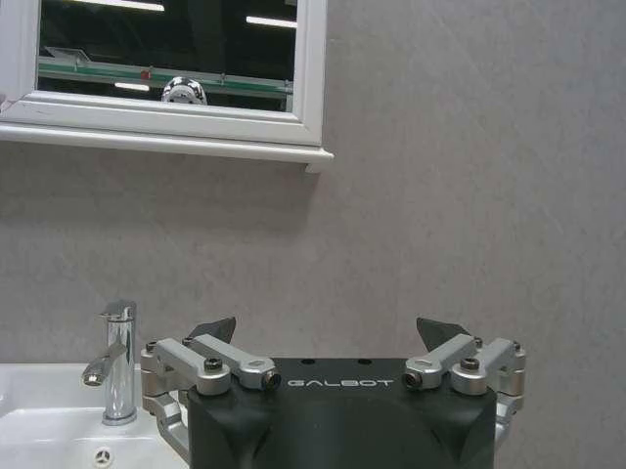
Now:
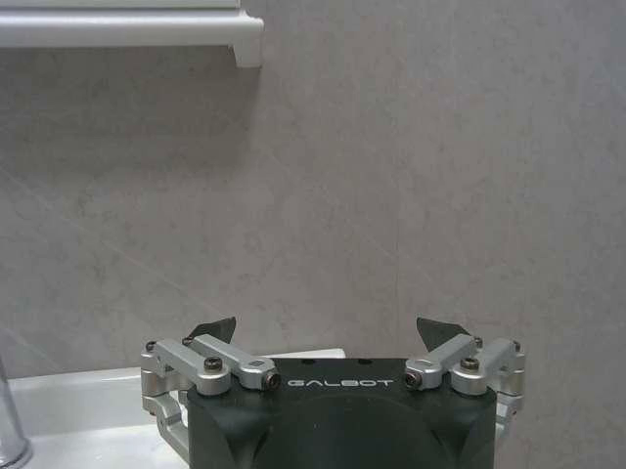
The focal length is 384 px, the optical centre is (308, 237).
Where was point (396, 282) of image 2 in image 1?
[395, 321]
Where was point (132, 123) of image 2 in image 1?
[236, 199]
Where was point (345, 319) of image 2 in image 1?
[358, 345]
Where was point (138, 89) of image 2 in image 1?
[243, 179]
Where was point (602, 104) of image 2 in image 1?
[533, 214]
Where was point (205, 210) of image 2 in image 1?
[273, 258]
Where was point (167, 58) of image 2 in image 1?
[264, 163]
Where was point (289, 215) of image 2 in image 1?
[327, 267]
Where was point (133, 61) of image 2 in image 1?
[243, 163]
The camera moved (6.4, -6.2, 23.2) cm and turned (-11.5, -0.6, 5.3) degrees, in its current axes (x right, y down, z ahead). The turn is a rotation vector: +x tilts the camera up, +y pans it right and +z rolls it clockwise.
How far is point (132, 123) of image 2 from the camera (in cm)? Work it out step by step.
Match in image 1: (236, 199)
Lens distortion: small
Corrected for the turn = (236, 199) rotated by (11.5, 0.6, -5.3) degrees = (230, 126)
Shift in x = 230 - 132 = 98 px
Pixels from centre = 230 - 308 = -78 px
Depth = (focal length × move right - pixels from centre × move ahead) / shift = (384 × 6.4 - (-78) × 23.2) / 98 = (2457.6 - (-1809.6)) / 98 = 4267.2 / 98 = 43.5 cm
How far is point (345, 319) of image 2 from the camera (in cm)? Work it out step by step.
Match in image 1: (358, 345)
Lens distortion: small
Corrected for the turn = (358, 345) rotated by (11.5, 0.6, -5.3) degrees = (366, 260)
Shift in y = 260 - 319 = -59 px
Pixels from centre = 260 - 237 = 23 px
Depth = (focal length × move down - pixels from centre × move ahead) / shift = (384 × (-6.2) - 23 × 23.2) / (-59) = (-2380.8 - 533.6) / (-59) = -2914.4 / (-59) = 49.4 cm
